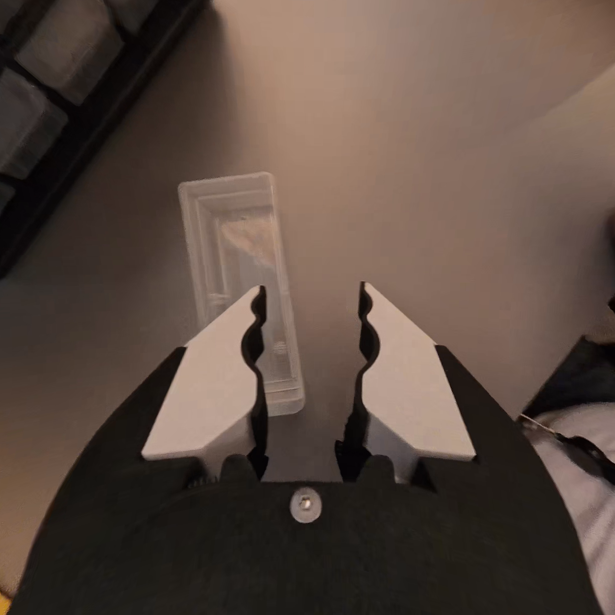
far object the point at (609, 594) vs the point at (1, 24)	the point at (609, 594)
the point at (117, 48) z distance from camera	186 millimetres
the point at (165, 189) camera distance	209 millimetres
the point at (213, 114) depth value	209 millimetres
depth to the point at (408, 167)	207 millimetres
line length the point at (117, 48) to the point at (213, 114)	63 millimetres
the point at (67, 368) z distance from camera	210 millimetres
